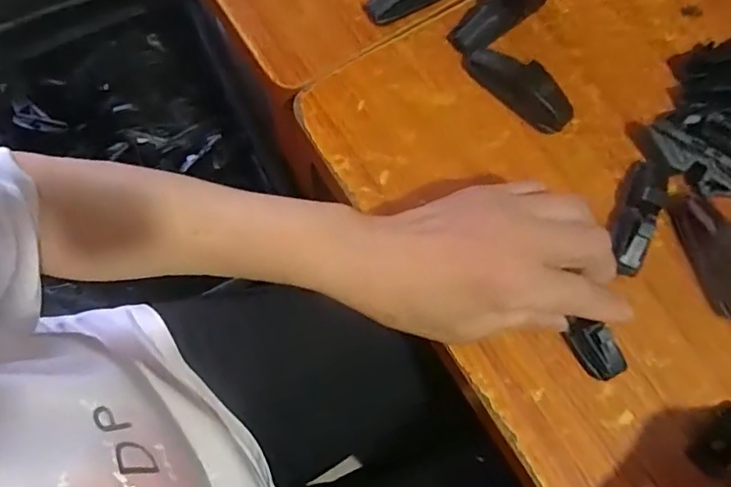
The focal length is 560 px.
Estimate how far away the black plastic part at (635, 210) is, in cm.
33.1
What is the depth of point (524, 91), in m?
0.342
